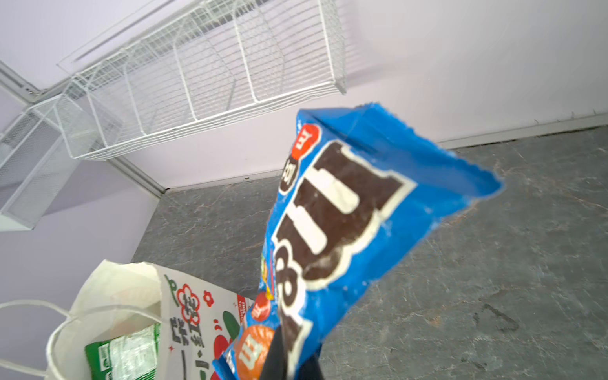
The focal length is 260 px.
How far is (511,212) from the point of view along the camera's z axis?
0.447m

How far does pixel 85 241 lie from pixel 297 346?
0.892 m

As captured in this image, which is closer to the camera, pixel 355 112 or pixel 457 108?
pixel 355 112

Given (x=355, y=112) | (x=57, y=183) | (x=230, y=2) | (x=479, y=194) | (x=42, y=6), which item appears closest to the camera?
(x=479, y=194)

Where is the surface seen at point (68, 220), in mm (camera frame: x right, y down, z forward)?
(-635, 78, 676)

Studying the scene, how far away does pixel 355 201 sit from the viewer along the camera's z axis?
0.202 feet

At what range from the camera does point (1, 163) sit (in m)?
0.546

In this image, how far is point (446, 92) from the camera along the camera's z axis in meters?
0.495

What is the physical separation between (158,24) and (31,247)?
1.962 feet

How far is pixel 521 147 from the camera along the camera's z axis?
0.496m

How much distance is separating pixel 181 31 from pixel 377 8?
1.041ft

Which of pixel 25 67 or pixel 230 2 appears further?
pixel 25 67

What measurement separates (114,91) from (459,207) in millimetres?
726

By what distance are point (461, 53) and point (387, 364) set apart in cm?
46.8

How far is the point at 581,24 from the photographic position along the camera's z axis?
0.389 m

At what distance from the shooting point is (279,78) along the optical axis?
504 millimetres

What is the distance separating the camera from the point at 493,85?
1.554 feet

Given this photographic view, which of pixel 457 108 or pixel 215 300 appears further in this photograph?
pixel 457 108

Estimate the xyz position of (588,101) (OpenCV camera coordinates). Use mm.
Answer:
(482, -142, 476)

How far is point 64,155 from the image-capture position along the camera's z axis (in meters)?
0.546

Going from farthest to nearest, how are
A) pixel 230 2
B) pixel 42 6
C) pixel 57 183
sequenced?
pixel 57 183, pixel 42 6, pixel 230 2

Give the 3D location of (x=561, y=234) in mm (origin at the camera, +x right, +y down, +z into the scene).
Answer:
(375, 61, 407)

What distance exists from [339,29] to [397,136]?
1.264 feet
